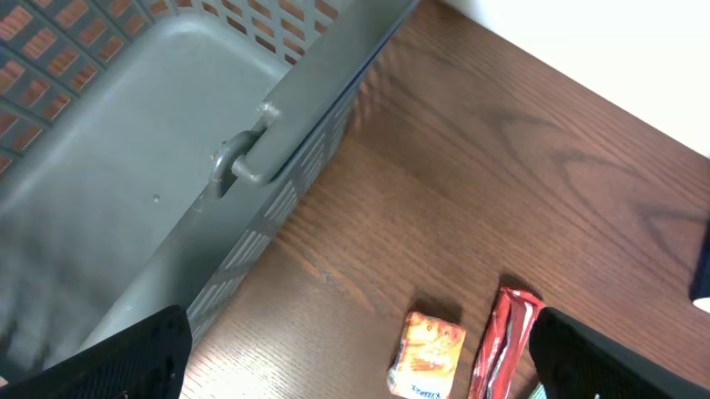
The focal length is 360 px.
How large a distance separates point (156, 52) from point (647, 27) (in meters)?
0.46

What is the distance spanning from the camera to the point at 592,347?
0.237ft

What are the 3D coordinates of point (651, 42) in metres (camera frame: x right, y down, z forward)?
(0.281, -0.151, 0.341)

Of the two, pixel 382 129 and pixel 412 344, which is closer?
pixel 412 344

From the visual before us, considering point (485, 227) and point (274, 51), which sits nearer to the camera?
point (274, 51)

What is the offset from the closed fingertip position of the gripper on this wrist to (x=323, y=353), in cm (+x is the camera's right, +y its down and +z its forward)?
(-3.3, 11.5, 25.4)

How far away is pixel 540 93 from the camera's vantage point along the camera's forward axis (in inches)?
16.45

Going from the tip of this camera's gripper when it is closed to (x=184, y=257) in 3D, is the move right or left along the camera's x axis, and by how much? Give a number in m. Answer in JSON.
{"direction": "left", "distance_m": 0.067}

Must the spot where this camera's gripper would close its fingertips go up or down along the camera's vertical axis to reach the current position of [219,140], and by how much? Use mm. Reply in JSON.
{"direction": "up", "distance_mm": 90}

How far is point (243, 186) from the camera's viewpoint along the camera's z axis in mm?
151

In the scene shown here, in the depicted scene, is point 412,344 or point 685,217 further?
point 685,217

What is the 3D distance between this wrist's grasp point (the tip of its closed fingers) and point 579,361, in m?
0.05

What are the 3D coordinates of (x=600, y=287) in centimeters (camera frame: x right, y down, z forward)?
(25.6, 9.3, 37.7)

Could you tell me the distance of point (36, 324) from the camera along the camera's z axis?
0.29 metres

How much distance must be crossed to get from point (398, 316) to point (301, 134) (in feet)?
0.86

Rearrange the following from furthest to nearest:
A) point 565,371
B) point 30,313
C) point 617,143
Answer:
point 617,143 > point 30,313 > point 565,371

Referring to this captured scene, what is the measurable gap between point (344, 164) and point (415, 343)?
0.19 meters

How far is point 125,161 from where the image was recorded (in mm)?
325

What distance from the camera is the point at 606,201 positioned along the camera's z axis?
0.40m

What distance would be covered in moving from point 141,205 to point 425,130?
292 mm

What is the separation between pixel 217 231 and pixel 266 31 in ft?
0.83

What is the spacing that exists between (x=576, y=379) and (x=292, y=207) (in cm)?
28.3

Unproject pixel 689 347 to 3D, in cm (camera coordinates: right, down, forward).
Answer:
(34.3, 15.3, 37.0)

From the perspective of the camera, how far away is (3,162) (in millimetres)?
293

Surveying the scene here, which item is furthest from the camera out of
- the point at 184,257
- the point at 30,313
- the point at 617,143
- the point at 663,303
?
the point at 617,143

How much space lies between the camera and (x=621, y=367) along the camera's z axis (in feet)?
0.21

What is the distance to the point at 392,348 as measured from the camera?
0.35 m
